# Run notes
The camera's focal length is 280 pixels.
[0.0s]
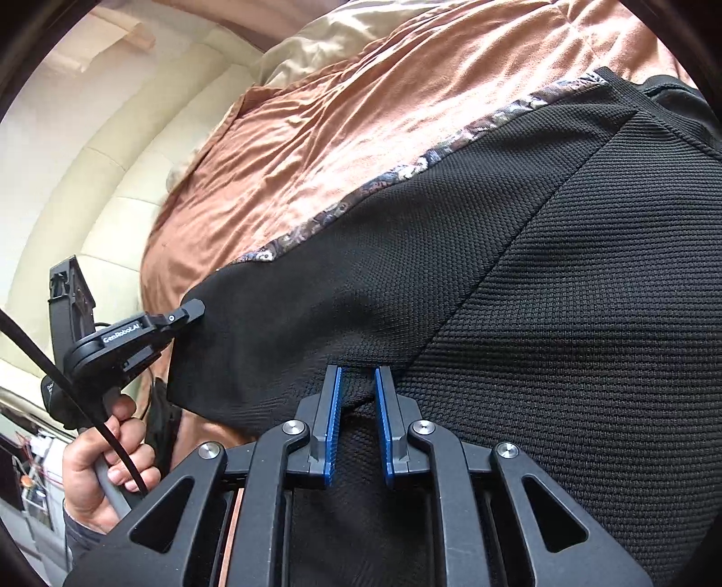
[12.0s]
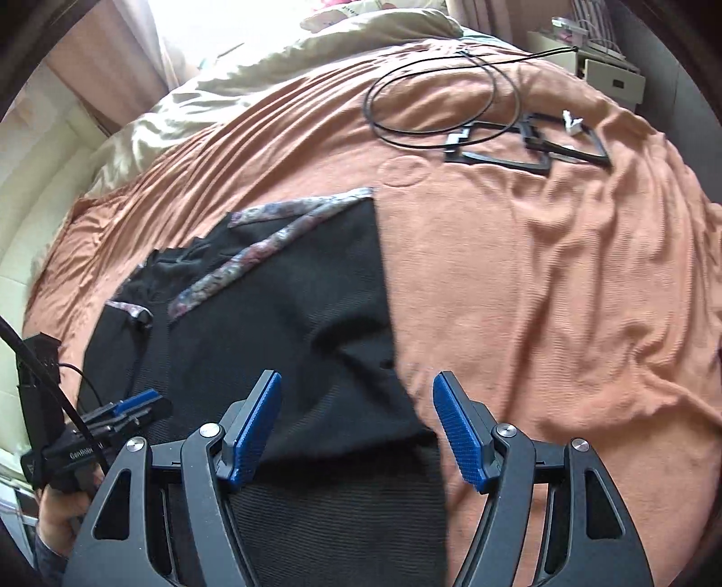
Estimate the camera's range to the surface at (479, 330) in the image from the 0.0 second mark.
That's 13.3 cm.
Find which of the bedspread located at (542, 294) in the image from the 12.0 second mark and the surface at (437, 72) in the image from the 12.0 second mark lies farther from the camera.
I'd go with the surface at (437, 72) in the image from the 12.0 second mark.
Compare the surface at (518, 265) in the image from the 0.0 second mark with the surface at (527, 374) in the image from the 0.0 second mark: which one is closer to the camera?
The surface at (527, 374) in the image from the 0.0 second mark.
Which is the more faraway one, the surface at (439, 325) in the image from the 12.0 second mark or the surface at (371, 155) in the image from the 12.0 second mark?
Farther: the surface at (371, 155) in the image from the 12.0 second mark
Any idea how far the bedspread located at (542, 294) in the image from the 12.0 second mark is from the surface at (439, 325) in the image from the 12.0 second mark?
Straight line: 9.6 cm.
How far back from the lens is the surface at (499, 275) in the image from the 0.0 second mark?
I'd say 13.8 cm.
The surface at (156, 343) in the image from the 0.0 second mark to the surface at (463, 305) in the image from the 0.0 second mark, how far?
Around 22.4 cm, point to point.
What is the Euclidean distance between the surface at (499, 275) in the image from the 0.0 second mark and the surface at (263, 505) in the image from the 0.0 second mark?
That's roughly 14.6 cm.
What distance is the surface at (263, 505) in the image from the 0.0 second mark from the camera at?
About 5.4 cm from the camera.
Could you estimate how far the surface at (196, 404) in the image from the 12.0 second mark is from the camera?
25.8 cm, roughly.
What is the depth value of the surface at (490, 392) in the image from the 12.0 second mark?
18.5 cm from the camera.
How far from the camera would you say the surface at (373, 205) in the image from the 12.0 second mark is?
Roughly 30.7 cm.
